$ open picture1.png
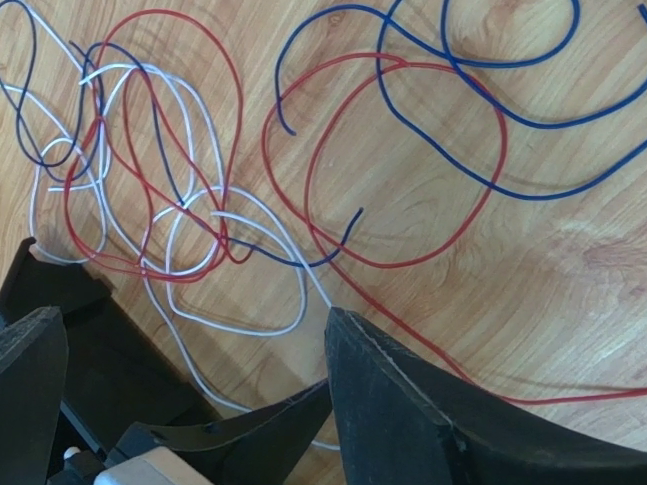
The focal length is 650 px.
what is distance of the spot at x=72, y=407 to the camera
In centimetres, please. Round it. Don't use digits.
Thirty-three centimetres

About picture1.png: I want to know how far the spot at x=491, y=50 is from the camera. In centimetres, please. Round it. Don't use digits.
Twenty-six centimetres

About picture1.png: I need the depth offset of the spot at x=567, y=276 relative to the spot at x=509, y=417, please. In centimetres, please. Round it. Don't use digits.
Nineteen centimetres

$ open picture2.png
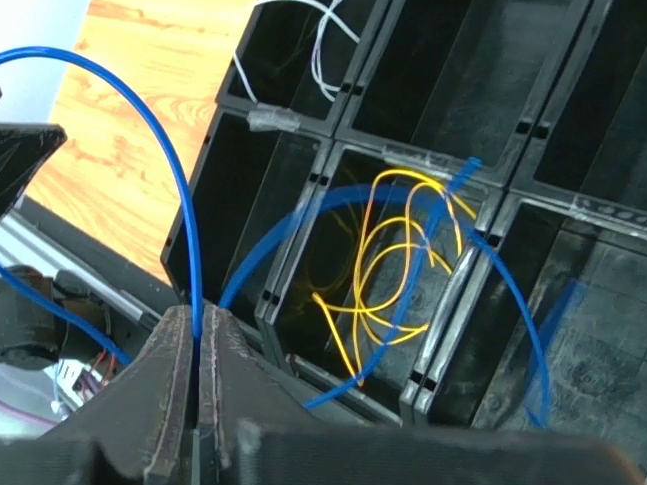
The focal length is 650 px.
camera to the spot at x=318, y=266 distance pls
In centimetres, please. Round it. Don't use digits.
Forty-seven centimetres

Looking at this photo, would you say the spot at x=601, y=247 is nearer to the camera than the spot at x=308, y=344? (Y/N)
Y

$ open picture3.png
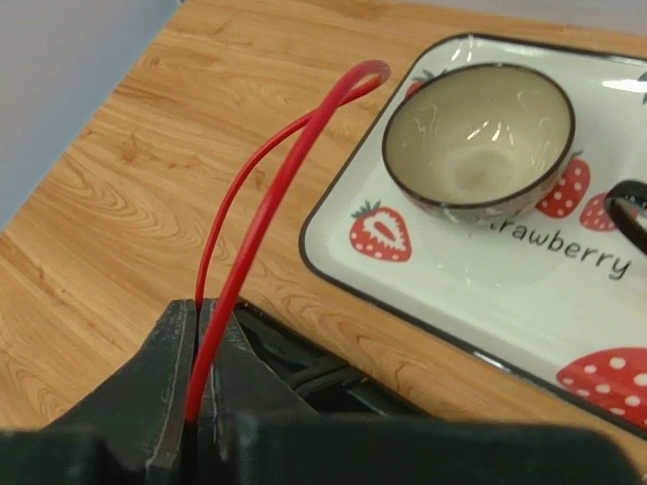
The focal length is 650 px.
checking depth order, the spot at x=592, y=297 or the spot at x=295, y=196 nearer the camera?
The spot at x=592, y=297

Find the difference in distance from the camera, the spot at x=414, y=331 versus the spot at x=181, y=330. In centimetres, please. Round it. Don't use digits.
Thirty-nine centimetres

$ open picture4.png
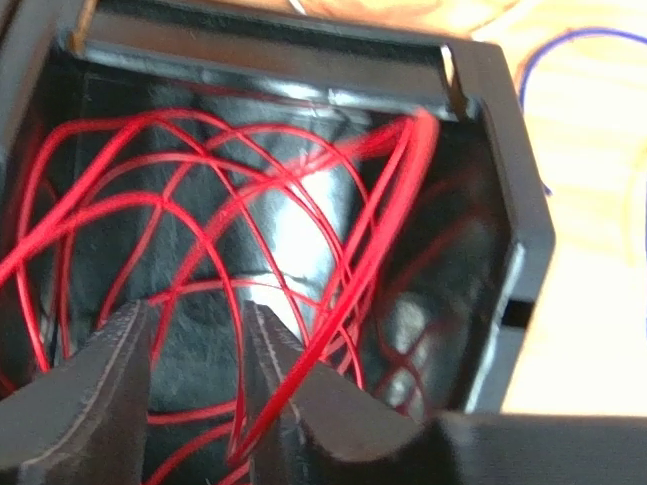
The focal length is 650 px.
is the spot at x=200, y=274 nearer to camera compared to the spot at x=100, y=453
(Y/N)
N

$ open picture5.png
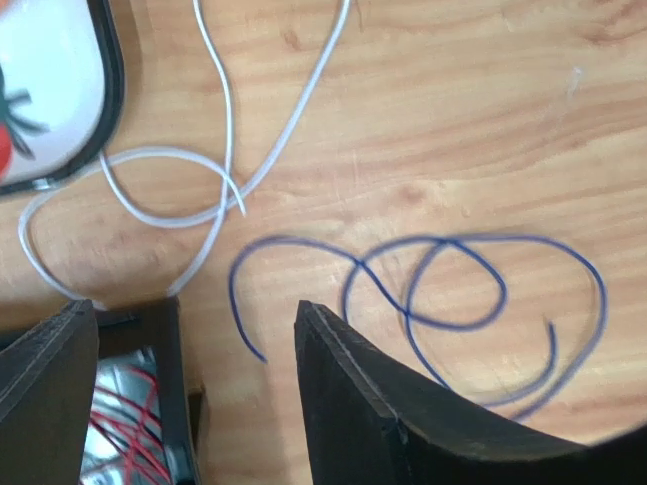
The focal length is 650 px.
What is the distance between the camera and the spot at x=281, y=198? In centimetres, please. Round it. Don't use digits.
Twenty-eight centimetres

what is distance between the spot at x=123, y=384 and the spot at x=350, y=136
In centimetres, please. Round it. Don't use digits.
Fifteen centimetres

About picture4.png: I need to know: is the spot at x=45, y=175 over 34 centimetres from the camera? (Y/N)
N

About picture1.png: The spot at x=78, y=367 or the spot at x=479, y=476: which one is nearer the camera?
The spot at x=479, y=476

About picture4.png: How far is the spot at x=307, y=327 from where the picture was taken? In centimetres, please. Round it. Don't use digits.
Twenty-two centimetres

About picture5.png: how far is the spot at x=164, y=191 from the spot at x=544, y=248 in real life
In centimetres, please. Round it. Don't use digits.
Seventeen centimetres

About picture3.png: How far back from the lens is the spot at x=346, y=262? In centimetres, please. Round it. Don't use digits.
Fifty-five centimetres

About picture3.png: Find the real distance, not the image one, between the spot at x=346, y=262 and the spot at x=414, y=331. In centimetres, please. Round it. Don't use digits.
Eight centimetres

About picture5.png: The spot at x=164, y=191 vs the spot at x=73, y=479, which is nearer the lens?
The spot at x=73, y=479

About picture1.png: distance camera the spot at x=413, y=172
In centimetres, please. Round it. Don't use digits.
Twenty-nine centimetres

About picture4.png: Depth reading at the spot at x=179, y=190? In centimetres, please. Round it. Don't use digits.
Twenty centimetres

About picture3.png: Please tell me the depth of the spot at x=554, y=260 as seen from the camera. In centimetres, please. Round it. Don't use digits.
Fifty centimetres

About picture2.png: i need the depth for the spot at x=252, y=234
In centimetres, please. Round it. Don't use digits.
Fifty-seven centimetres

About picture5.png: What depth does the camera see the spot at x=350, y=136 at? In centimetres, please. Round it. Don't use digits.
Twenty-eight centimetres

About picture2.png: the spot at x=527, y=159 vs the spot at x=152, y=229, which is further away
The spot at x=152, y=229

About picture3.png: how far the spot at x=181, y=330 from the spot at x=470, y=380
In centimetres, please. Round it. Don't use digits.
Thirty-nine centimetres

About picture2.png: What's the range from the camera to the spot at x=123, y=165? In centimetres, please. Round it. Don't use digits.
Sixty-nine centimetres

